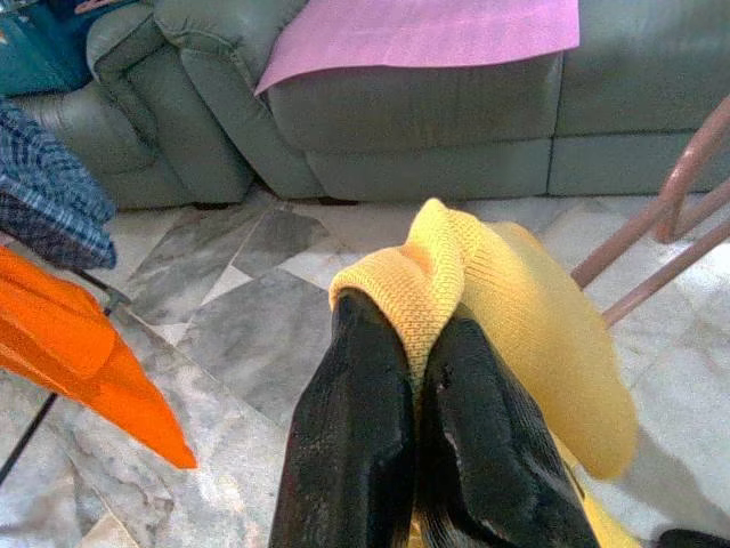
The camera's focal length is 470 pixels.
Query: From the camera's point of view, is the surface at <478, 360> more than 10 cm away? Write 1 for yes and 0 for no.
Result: 0
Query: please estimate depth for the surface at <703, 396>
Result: Looking through the camera, the surface at <703, 396> is about 76.5 cm away.
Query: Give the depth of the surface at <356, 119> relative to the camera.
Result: Relative to the camera, the surface at <356, 119> sits at a depth of 94.0 cm.
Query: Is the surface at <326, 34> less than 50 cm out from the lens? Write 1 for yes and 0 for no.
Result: 0
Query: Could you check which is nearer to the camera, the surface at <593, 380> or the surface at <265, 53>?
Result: Between the surface at <265, 53> and the surface at <593, 380>, the nearer to the camera turns out to be the surface at <593, 380>.
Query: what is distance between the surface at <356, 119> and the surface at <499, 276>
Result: The distance of the surface at <356, 119> from the surface at <499, 276> is about 89.5 cm.
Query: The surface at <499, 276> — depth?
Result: Along the camera's viewing axis, the surface at <499, 276> is 10.5 cm out.
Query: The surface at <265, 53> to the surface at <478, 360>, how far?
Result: The straight-line distance between the surface at <265, 53> and the surface at <478, 360> is 103.1 cm.
